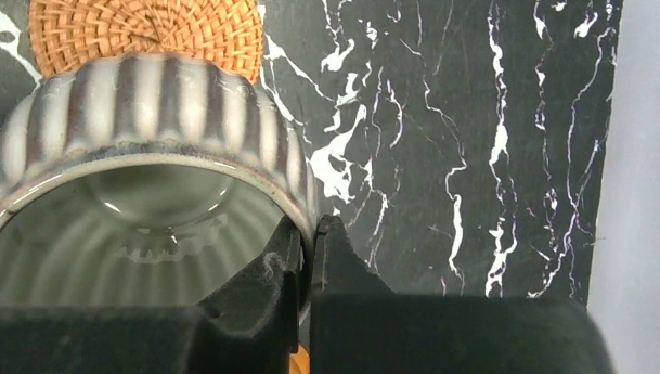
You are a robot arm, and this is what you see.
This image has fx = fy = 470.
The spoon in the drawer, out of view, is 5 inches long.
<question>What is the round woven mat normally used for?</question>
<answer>It is placed under cups or dishes to protect the surface below.</answer>
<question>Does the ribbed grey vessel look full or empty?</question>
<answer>It looks empty.</answer>
<question>I need to know which of the ribbed grey mug near (137, 121) and the spot near (147, 2) is farther from the camera.</question>
<answer>My answer is the spot near (147, 2).</answer>
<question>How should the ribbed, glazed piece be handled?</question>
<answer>Grip it gently but securely, as it could chip or break if knocked or dropped.</answer>
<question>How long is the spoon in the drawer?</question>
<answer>5 inches</answer>
<question>Looking at this photo, what's the depth of the spot at (270, 250)?</question>
<answer>I'd say 4.3 inches.</answer>
